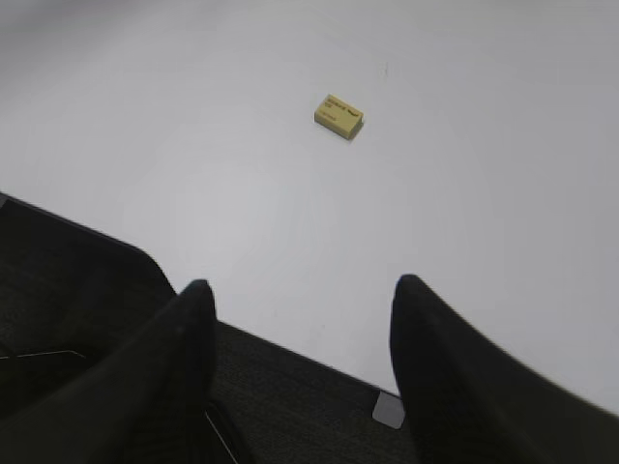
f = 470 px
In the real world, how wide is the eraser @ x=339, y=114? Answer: about 2.4 cm
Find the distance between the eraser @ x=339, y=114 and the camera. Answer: about 36.0 cm
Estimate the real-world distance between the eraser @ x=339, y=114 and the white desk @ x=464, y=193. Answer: about 11.0 cm
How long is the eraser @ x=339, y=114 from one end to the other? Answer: about 3.8 cm
